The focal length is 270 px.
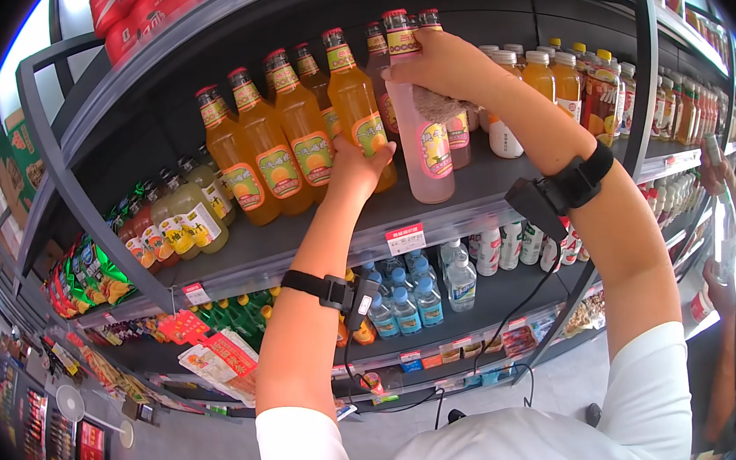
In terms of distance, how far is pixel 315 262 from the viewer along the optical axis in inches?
11.66

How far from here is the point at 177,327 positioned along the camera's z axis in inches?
15.91

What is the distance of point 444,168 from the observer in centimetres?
34.2

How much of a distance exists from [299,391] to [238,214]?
395 mm

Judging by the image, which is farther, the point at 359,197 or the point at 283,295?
the point at 359,197

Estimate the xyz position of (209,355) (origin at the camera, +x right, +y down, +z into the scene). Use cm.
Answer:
(-34.5, 26.3, 46.3)

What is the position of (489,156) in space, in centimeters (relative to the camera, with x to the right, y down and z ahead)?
(22.0, -13.6, 44.3)

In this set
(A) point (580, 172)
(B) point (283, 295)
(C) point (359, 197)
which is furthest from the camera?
(C) point (359, 197)

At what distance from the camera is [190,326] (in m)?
0.414

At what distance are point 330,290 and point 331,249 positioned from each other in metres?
0.047

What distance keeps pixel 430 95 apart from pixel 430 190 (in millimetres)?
158

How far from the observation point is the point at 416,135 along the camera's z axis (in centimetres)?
30.9

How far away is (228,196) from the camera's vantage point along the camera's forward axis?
1.671 feet

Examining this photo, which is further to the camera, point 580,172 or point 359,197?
point 359,197

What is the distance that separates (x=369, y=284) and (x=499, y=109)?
0.247 meters

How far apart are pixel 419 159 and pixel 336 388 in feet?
2.677

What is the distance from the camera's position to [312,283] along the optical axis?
287 millimetres

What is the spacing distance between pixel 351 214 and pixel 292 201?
0.576 ft

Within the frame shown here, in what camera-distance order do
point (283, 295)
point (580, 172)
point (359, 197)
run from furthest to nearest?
point (359, 197), point (283, 295), point (580, 172)

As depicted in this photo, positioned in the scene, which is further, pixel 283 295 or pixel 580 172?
pixel 283 295

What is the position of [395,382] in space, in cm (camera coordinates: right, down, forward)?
(9.9, 56.2, 87.5)

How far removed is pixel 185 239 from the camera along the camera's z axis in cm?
42.2

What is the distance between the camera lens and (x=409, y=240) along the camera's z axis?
0.364 metres
